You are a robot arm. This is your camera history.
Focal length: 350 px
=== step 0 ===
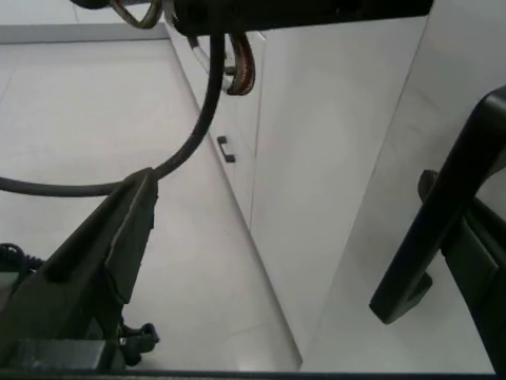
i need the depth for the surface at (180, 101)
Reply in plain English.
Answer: The camera is separated from the surface at (180, 101) by 140.9 cm.
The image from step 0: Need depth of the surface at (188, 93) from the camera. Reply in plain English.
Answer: The depth of the surface at (188, 93) is 146.0 cm.
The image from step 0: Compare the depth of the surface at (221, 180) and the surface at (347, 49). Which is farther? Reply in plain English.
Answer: Of the surface at (221, 180) and the surface at (347, 49), the more distant from the viewpoint is the surface at (221, 180).
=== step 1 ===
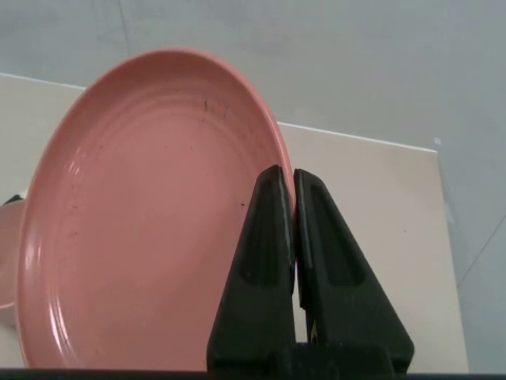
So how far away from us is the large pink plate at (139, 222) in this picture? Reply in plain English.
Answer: The distance between the lens and the large pink plate at (139, 222) is 18.1 cm.
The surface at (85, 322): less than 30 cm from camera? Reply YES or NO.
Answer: YES.
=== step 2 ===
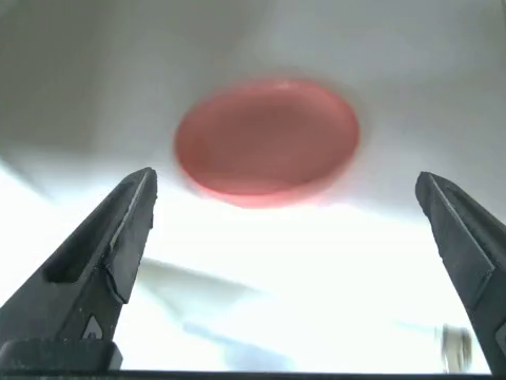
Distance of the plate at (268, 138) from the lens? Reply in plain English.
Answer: Measured from the camera, the plate at (268, 138) is 37.1 cm away.
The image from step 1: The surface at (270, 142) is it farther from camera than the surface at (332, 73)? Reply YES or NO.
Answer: NO.
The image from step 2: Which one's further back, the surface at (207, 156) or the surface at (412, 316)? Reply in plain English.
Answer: Looking at the surface at (207, 156) and the surface at (412, 316), the one further back is the surface at (207, 156).
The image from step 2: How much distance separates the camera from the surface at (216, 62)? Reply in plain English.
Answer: The surface at (216, 62) sits 44.0 cm from the camera.
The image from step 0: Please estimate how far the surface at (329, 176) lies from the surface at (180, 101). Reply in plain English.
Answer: The surface at (329, 176) and the surface at (180, 101) sit about 116.2 cm from each other.
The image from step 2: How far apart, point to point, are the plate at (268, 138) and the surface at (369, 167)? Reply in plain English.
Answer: In the real scene, the plate at (268, 138) and the surface at (369, 167) are separated by 11.0 cm, point to point.
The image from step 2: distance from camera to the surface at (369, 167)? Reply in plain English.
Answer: The surface at (369, 167) has a depth from the camera of 33.7 cm.
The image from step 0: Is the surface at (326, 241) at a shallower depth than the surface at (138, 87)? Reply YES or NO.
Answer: YES.
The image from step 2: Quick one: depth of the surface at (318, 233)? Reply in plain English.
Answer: The surface at (318, 233) sits 30.1 cm from the camera.
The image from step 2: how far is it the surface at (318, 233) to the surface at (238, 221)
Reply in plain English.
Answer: The distance of the surface at (318, 233) from the surface at (238, 221) is about 7.4 cm.
